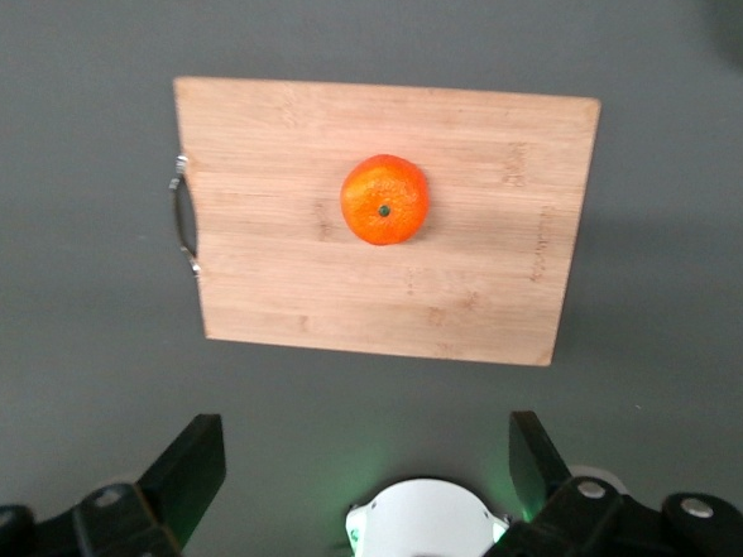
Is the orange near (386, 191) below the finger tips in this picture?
No.

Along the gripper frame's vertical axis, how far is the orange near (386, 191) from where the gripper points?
Move the gripper 9.4cm up.

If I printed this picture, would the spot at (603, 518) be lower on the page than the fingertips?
Yes.

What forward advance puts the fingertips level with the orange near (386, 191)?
That'd be 19.8cm.

